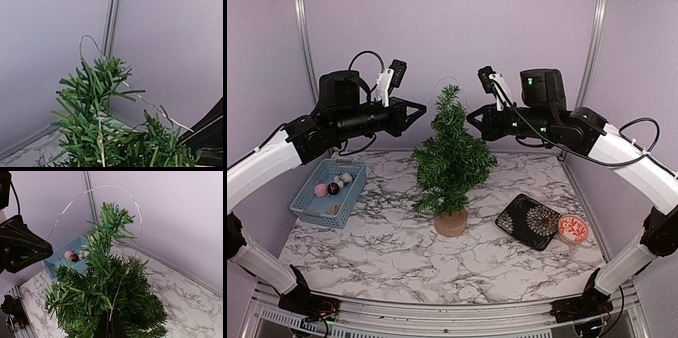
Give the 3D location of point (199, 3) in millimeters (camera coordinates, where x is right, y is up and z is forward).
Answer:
(264, 245, 654)

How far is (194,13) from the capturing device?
67.1 centimetres

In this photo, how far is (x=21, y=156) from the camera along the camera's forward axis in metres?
0.63

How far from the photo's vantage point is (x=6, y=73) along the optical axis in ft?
1.86

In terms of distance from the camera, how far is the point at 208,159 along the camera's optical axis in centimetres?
16.5

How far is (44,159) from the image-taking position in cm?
63.5

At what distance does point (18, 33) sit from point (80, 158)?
49.6 cm

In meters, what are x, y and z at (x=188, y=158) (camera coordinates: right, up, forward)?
(0.054, -0.051, 0.152)

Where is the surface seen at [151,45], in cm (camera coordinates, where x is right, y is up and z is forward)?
(13.6, 13.2, 79.4)

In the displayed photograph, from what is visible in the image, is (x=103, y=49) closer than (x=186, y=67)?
No

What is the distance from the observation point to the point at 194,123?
0.77 metres

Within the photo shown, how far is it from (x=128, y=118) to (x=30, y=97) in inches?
16.35

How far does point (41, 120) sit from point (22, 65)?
22.6 centimetres

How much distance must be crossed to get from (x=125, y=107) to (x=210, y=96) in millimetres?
349

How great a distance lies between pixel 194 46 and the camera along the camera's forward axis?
2.303 feet

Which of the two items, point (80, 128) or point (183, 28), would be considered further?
point (183, 28)

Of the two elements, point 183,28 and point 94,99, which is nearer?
point 94,99

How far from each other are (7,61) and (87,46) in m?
0.32

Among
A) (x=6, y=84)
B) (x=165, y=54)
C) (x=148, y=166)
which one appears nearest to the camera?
(x=148, y=166)

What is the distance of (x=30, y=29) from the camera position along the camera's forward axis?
58.5 cm

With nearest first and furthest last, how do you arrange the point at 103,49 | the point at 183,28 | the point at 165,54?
the point at 183,28, the point at 165,54, the point at 103,49

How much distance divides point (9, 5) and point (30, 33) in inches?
4.20

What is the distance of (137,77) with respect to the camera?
0.86 metres
